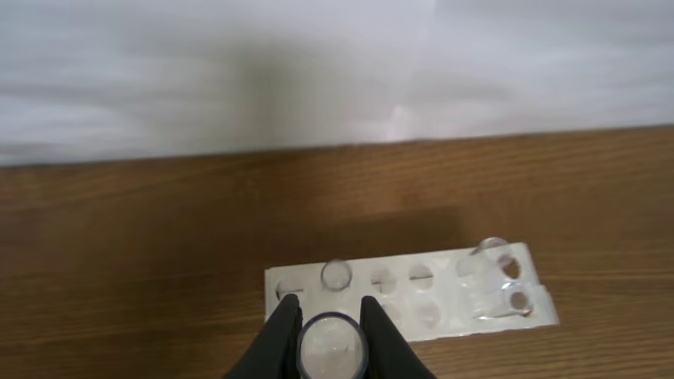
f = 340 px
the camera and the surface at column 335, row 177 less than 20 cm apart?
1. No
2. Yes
1
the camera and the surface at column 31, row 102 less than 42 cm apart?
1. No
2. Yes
2
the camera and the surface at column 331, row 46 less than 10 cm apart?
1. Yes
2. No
2
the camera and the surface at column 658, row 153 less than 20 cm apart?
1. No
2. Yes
1
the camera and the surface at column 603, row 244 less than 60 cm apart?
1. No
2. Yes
2
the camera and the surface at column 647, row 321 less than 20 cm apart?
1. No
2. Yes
1
